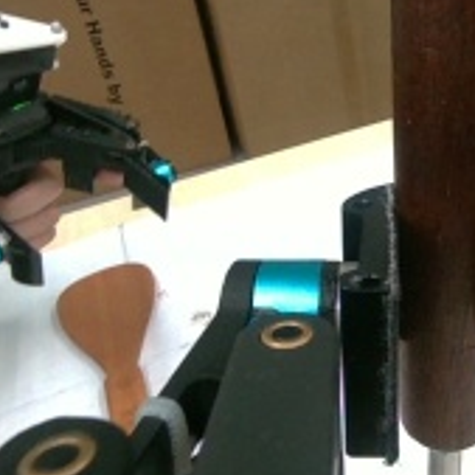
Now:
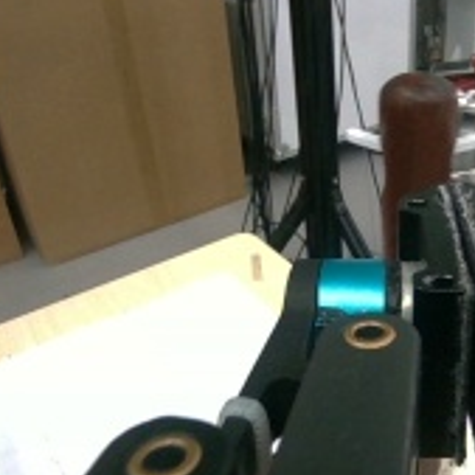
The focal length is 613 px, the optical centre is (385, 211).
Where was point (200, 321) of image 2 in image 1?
hidden
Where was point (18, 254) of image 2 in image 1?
[228, 154]
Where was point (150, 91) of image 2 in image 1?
out of view
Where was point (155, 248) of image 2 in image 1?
hidden
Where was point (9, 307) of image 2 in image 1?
hidden
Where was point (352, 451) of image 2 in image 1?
on the gripper
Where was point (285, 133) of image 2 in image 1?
out of view
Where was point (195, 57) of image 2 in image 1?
out of view
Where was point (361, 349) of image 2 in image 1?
on the gripper
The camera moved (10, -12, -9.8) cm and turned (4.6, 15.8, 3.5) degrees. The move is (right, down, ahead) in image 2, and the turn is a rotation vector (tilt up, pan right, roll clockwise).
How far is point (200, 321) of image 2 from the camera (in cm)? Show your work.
Same point in image 1: hidden, so can't triangulate
Estimated depth ≈ 72.1 cm
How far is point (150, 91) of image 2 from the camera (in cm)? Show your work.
Same point in image 1: out of view, so can't triangulate
Estimated depth ≈ 200.3 cm
